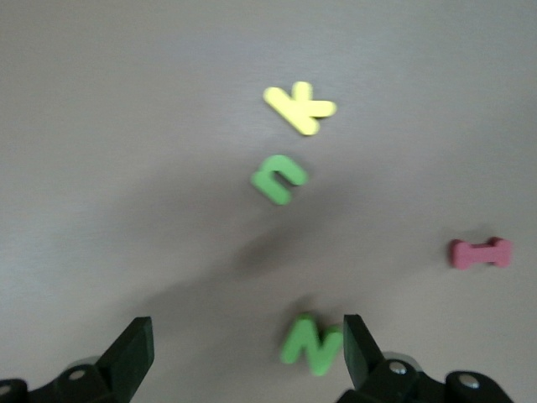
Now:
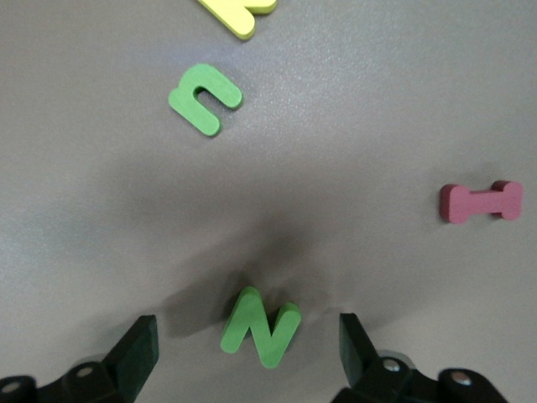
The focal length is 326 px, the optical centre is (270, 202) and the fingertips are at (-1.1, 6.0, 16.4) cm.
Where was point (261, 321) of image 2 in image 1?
[311, 339]
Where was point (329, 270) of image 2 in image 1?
[364, 302]
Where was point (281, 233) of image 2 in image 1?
[329, 274]
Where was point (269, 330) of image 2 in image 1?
[318, 346]
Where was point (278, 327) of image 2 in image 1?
[325, 344]
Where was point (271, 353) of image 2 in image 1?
[320, 364]
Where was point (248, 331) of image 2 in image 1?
[302, 346]
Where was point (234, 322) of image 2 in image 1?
[290, 340]
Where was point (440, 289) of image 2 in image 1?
[448, 317]
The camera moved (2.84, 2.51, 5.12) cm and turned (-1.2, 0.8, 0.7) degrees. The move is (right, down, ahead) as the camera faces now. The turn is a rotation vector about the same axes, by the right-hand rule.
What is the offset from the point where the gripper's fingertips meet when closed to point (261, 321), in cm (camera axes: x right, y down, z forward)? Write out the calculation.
In image 1: (311, 339)
Lens distortion: small
With the camera's turn undone = (311, 339) rotated by (1.2, -0.8, -0.7) degrees = (308, 330)
Parallax in x = 308 - 261 = 47 px
Pixels from centre = 308 - 270 = 38 px
Depth = (focal length × move right - pixels from centre × move ahead) / parallax = (326 × 2.84 - 38 × 5.12) / 47 = (925.84 - 194.56) / 47 = 731.28 / 47 = 15.6 cm
Right of the camera = (x - centre x) × depth / focal length = (261 - 270) × 15.6 / 326 = -0.4 cm
Down from the camera = (y - centre y) × depth / focal length = (321 - 202) × 15.6 / 326 = 5.7 cm
Offset = (right, down, depth) - fingertips = (-0.4, 5.7, 15.6) - (-1.1, 6.0, 16.4) = (0.7, -0.3, -0.8) cm
Between the fingers? yes
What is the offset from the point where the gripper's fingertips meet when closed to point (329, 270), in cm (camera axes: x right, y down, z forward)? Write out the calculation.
In image 1: (364, 302)
Lens distortion: small
With the camera's turn undone = (364, 302) rotated by (1.2, -0.8, -0.7) degrees = (360, 293)
Parallax in x = 360 - 329 = 31 px
Pixels from centre = 360 - 270 = 90 px
Depth = (focal length × move right - pixels from centre × move ahead) / parallax = (326 × 2.84 - 90 × 5.12) / 31 = (925.84 - 460.8) / 31 = 465.04 / 31 = 15.0 cm
Right of the camera = (x - centre x) × depth / focal length = (329 - 270) × 15.0 / 326 = 2.7 cm
Down from the camera = (y - centre y) × depth / focal length = (270 - 202) × 15.0 / 326 = 3.1 cm
Offset = (right, down, depth) - fingertips = (2.7, 3.1, 15.0) - (-1.1, 6.0, 16.4) = (3.8, -2.9, -1.4) cm
Between the fingers? no
